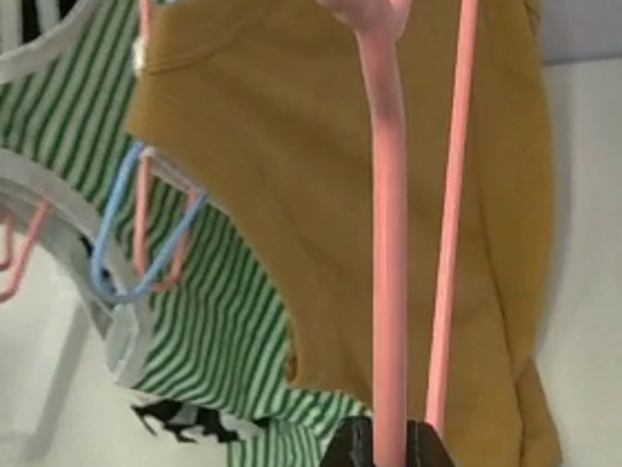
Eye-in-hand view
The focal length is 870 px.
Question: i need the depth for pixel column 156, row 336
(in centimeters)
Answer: 48.9 cm

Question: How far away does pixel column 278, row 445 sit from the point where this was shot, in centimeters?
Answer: 63.1 cm

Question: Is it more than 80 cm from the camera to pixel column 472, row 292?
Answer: No

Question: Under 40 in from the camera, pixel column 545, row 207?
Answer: Yes

